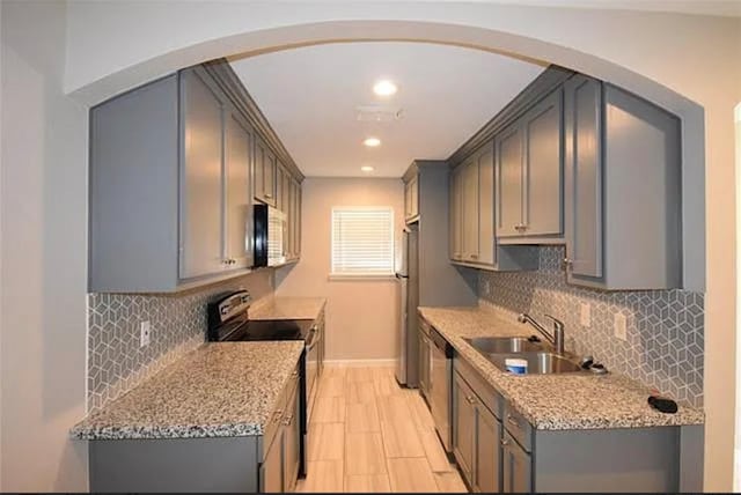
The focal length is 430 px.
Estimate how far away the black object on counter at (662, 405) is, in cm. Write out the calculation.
Opposite edges: (646, 400), (678, 409)
Physical size ≈ 12.8 cm
Size in the image = √((678 − 646)² + (409 − 400)²) = 33 px
Distance = focal length × physical size ÷ size in the image = 430 × 12.8 ÷ 33 = 166.8 cm
